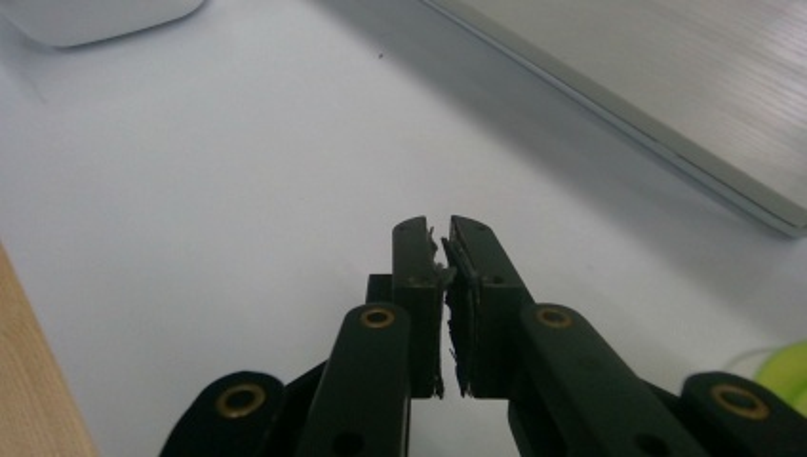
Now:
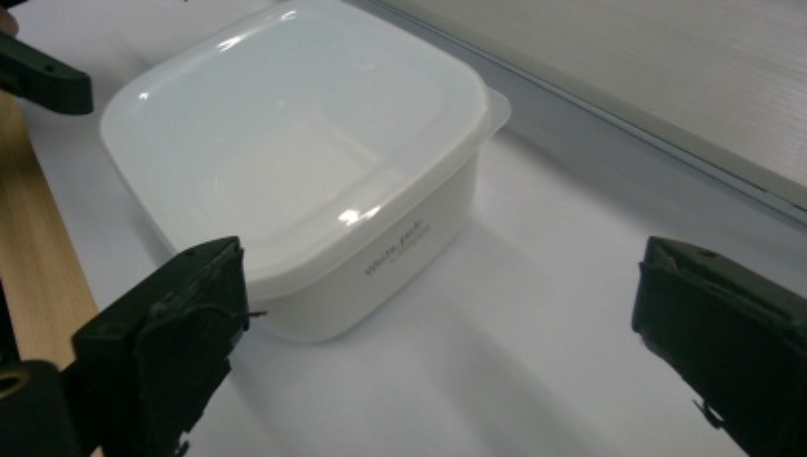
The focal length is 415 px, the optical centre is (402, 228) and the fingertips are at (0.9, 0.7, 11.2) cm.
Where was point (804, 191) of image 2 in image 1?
[691, 145]
